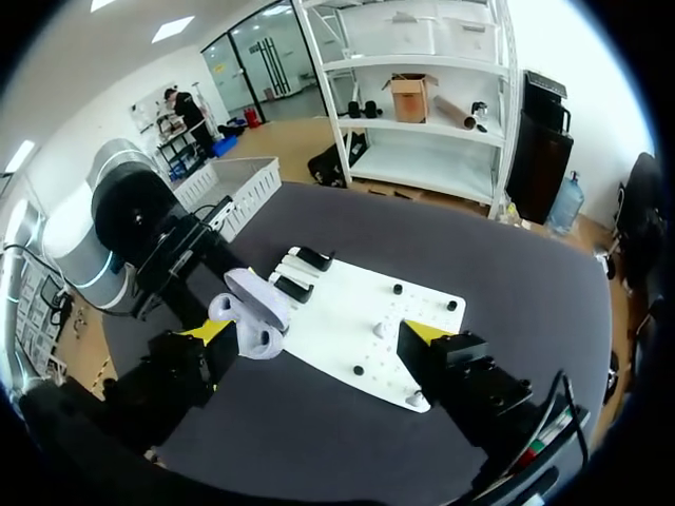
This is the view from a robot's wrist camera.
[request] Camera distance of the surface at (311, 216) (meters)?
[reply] 0.451 m
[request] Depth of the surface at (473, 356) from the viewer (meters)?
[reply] 0.060 m
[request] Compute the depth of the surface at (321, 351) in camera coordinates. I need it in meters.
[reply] 0.265 m
